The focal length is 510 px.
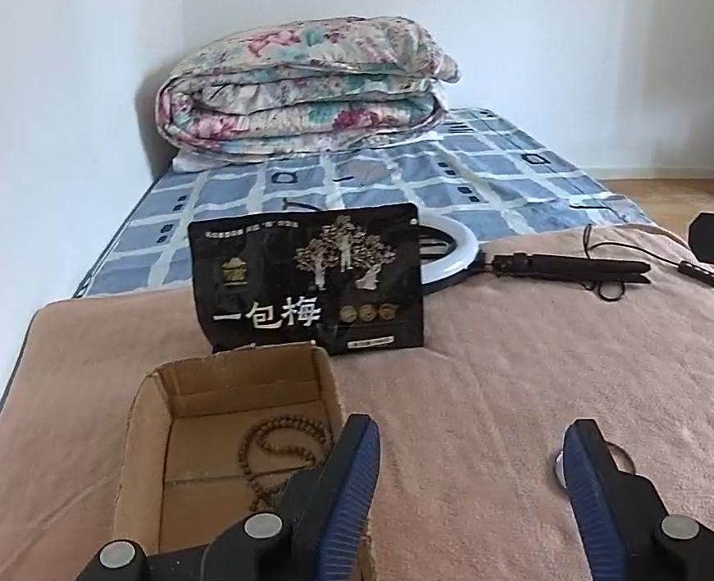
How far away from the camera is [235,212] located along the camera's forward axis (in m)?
0.94

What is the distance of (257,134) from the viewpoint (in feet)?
3.83

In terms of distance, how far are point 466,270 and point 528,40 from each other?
1.34 meters

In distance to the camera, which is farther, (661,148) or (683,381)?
(661,148)

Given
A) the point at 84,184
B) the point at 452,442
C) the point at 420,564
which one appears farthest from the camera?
the point at 84,184

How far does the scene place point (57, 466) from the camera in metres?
0.41

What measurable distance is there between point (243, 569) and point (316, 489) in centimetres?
3.0

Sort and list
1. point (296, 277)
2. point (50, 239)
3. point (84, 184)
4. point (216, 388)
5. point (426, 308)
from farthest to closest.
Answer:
point (84, 184)
point (50, 239)
point (426, 308)
point (296, 277)
point (216, 388)

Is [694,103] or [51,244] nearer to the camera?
[51,244]

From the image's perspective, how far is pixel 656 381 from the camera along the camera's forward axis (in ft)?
1.43

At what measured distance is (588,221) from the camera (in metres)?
0.79

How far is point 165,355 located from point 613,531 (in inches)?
21.69

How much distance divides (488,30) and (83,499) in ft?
5.65

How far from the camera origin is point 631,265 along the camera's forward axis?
59.1 cm

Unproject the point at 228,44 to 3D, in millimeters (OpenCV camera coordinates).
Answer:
(-331, -573, 1080)

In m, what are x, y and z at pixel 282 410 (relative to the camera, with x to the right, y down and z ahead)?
(-0.072, 0.109, 0.457)

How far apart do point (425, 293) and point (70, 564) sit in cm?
48.4

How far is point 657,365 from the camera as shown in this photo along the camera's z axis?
45.6 centimetres

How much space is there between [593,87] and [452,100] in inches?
22.46

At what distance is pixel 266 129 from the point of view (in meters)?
1.17

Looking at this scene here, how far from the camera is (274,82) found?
1128 millimetres

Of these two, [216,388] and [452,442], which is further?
[216,388]

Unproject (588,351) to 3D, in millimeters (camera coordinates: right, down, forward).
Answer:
(243, 65, 491)
